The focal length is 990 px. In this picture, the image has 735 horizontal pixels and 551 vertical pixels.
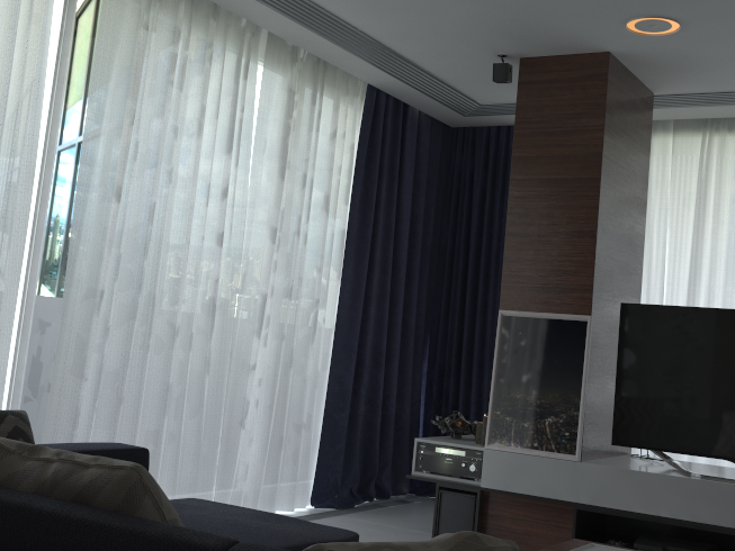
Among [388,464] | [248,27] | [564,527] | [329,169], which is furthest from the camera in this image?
[388,464]

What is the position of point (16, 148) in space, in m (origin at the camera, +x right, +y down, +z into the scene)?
(-1.42, -0.52, 4.10)

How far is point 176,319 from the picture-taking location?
4774 mm

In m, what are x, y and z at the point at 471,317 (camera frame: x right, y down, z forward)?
(0.71, 0.29, 6.75)

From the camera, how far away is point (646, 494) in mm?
4546

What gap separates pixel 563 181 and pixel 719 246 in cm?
160

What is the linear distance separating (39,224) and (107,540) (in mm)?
2720

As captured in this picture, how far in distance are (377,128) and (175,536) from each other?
465 centimetres

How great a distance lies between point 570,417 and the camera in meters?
4.81

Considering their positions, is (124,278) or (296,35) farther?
(296,35)

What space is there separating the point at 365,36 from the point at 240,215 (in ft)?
3.71

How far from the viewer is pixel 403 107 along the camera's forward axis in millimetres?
6522

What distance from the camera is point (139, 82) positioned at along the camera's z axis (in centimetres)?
447

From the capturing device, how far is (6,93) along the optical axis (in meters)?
3.97

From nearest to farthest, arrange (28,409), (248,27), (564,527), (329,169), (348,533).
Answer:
(348,533) < (28,409) < (564,527) < (248,27) < (329,169)

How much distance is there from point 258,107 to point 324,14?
0.69m

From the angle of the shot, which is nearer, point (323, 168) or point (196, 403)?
point (196, 403)

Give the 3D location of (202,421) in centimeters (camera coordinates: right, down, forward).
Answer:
(-81, 71, 497)

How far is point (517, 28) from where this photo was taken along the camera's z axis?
4.75m

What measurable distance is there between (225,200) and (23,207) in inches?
44.5

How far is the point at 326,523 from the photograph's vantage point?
5430mm

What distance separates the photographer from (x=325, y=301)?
231 inches

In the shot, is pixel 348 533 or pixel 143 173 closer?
pixel 348 533
